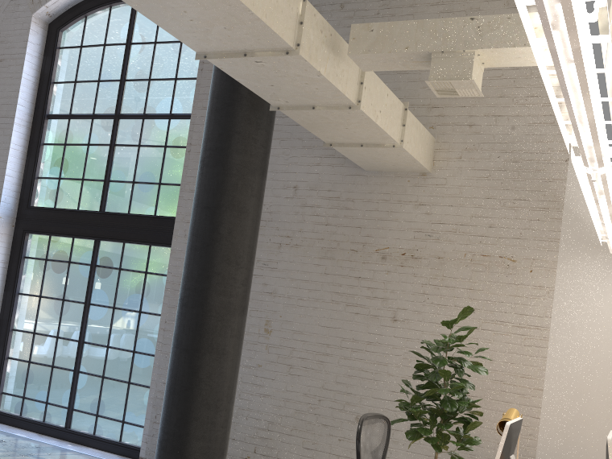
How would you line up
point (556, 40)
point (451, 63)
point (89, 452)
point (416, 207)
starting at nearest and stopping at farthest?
point (556, 40) → point (451, 63) → point (416, 207) → point (89, 452)

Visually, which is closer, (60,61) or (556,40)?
(556,40)

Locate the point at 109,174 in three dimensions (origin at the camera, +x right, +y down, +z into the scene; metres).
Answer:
(-2.19, -0.61, 7.96)

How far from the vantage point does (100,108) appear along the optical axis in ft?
26.9

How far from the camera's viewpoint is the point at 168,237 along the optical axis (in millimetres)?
7418

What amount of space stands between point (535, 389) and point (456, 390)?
2.29 metres

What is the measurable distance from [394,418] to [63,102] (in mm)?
5401

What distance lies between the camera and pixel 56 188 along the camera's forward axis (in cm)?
829

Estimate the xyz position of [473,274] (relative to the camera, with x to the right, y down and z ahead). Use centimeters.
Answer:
(135, 37, 576)

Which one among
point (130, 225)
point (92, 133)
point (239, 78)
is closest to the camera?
point (239, 78)

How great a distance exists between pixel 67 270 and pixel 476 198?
4674mm

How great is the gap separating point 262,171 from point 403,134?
1.08 m

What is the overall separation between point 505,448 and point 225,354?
2.09 meters

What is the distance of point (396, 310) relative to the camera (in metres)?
5.98

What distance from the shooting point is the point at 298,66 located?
155 inches

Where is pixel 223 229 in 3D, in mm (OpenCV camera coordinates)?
(-601, 4, 5192)

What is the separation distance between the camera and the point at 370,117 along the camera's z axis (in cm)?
472

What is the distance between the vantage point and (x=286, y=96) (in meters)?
4.49

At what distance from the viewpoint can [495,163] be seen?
230 inches

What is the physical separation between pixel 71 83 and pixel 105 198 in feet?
5.14

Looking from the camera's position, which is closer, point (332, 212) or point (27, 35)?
point (332, 212)

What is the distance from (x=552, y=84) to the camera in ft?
18.9
